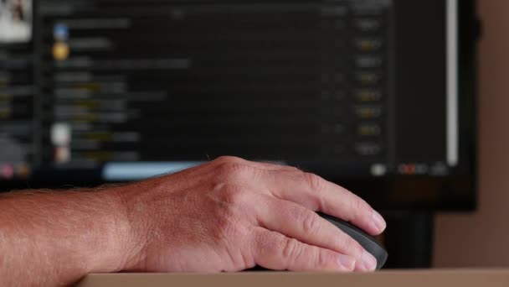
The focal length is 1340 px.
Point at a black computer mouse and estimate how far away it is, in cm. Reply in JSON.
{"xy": [361, 239], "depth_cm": 86.5}
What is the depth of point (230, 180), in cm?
89.4
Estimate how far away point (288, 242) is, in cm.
83.9
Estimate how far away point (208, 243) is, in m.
0.832
